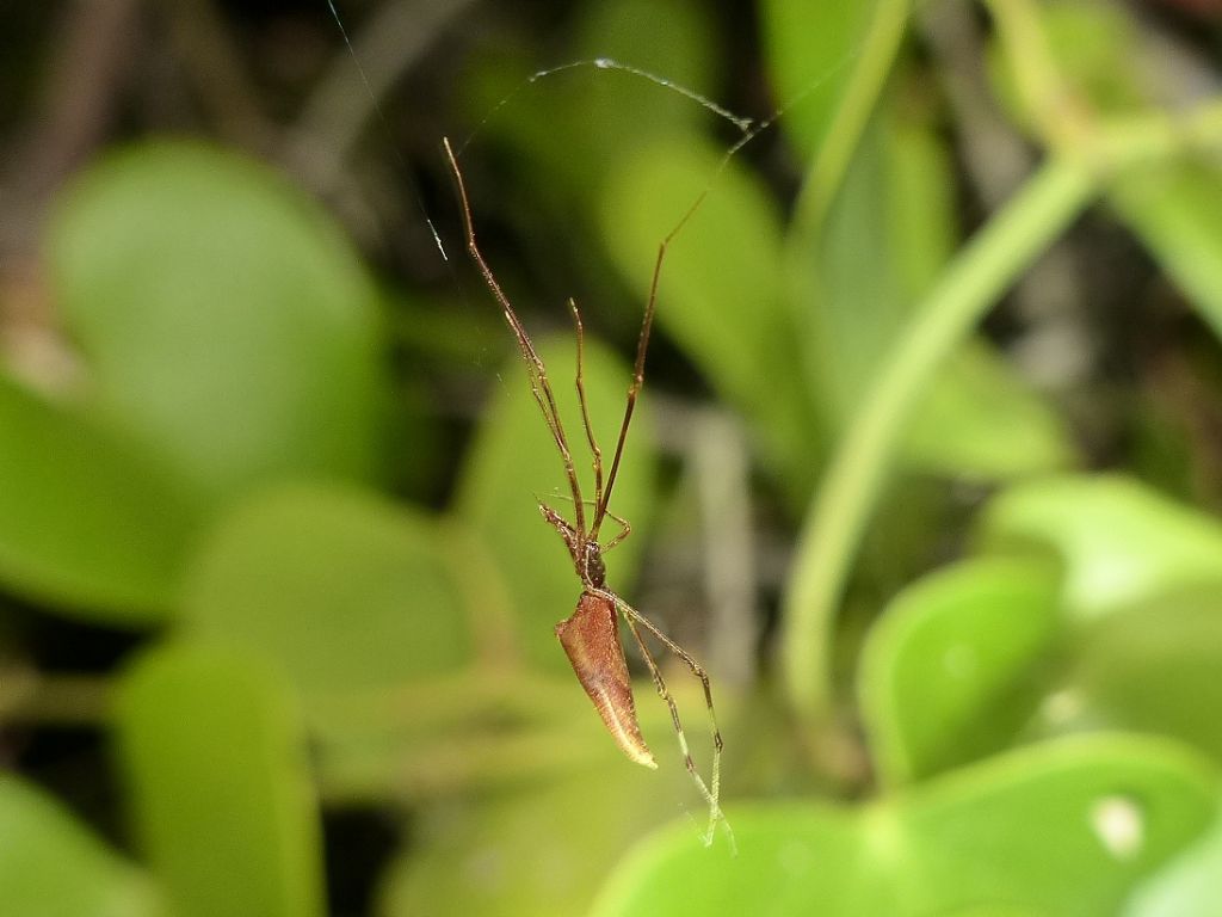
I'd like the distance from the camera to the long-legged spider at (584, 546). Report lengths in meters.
0.059 m.
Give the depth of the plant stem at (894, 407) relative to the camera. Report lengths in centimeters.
6.7 cm.
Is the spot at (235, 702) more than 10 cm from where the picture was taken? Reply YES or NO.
NO.
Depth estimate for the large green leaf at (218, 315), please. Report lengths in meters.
0.077 m.
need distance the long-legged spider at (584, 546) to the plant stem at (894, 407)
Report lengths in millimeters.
15 mm.
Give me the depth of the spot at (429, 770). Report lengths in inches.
2.9 in.
